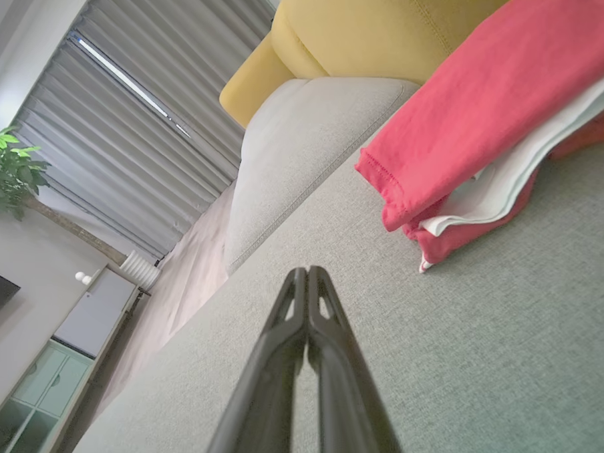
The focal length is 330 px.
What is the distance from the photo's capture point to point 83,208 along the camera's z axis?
148.37 inches

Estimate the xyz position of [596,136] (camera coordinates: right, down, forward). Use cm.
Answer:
(16.1, -4.9, 17.7)

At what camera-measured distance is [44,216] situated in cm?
302.8

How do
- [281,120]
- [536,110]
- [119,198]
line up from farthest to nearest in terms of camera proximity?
[119,198] → [281,120] → [536,110]

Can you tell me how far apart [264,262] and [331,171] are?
0.281 metres

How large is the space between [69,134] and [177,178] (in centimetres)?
114.1

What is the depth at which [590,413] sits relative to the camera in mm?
114

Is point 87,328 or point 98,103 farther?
point 98,103

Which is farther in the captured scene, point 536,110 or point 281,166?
point 281,166

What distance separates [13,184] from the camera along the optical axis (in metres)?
2.794

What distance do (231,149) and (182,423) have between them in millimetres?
3617

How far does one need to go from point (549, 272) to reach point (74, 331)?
9.114ft

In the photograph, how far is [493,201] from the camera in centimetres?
18.8

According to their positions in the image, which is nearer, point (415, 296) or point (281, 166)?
point (415, 296)

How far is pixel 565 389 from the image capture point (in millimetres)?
124

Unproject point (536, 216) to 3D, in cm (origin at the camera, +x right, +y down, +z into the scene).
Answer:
(12.8, -0.5, 17.8)

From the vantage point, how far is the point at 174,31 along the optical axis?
320.4cm

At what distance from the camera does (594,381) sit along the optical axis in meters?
0.119

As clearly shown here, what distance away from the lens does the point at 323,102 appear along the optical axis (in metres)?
0.888

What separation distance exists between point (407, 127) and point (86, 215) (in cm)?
437.5

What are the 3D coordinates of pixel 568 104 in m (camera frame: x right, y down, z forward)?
(0.136, -0.062, 0.167)

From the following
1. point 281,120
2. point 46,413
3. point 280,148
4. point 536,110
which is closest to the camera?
point 536,110

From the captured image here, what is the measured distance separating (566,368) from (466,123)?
146 millimetres
